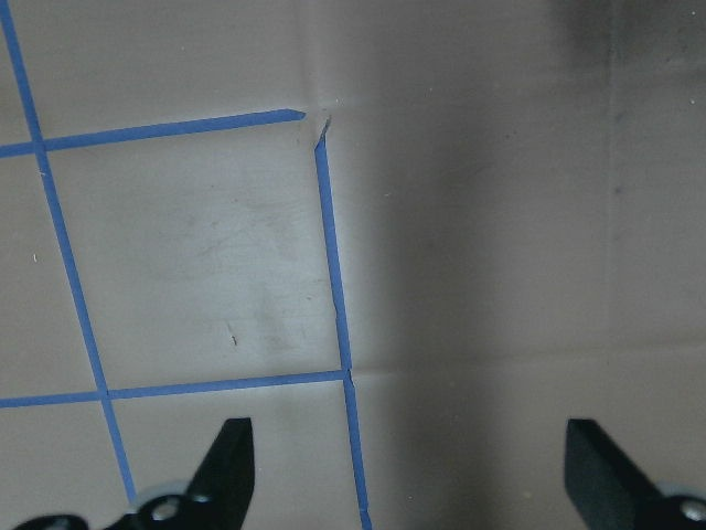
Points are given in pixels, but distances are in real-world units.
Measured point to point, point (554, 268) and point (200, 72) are 34.1 centimetres apart.
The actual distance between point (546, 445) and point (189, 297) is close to 36.7 centimetres.
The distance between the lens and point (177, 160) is 43.3 centimetres.
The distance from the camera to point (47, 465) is 51.6 centimetres.
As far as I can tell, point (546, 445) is 49.3 centimetres from the camera.
